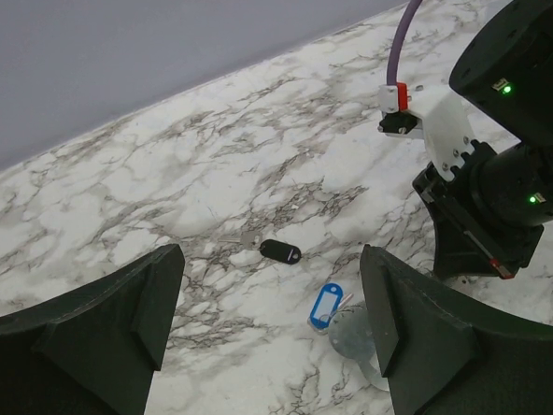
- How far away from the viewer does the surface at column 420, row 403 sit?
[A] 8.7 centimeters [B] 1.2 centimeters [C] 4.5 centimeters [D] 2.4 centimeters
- [A] 8.7 centimeters
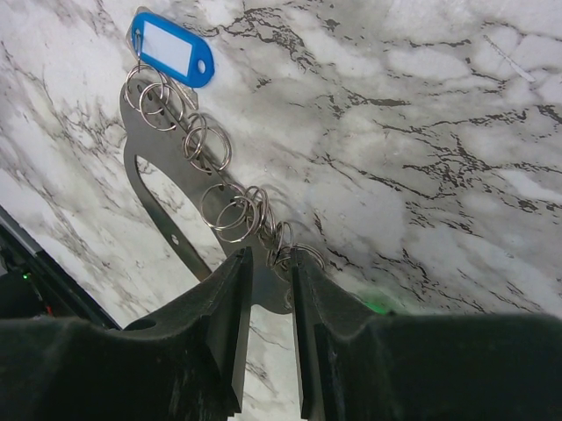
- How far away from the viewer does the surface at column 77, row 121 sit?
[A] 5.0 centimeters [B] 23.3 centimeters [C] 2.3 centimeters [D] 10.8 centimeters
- [B] 23.3 centimeters
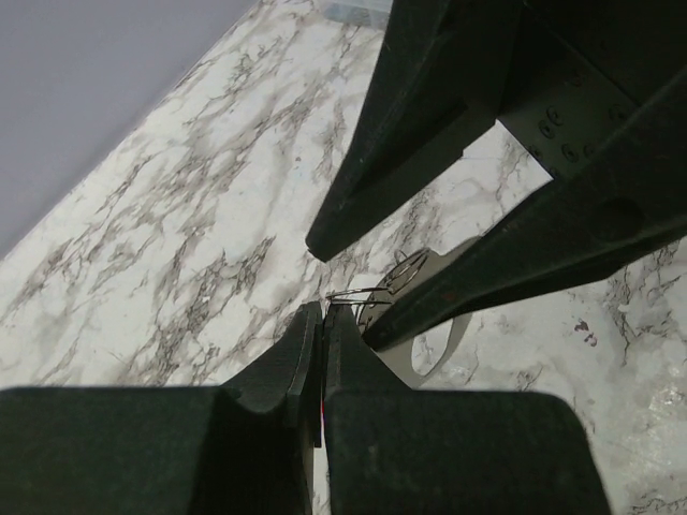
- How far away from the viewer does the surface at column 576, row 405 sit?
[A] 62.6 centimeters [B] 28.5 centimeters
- [B] 28.5 centimeters
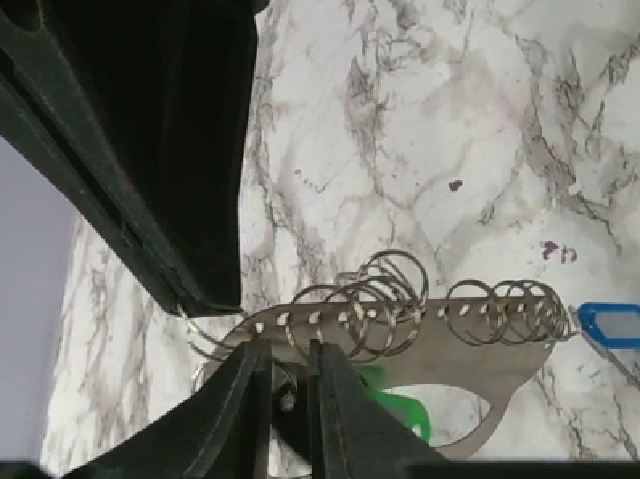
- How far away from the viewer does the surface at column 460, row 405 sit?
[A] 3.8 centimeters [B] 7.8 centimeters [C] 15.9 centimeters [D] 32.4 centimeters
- [D] 32.4 centimeters
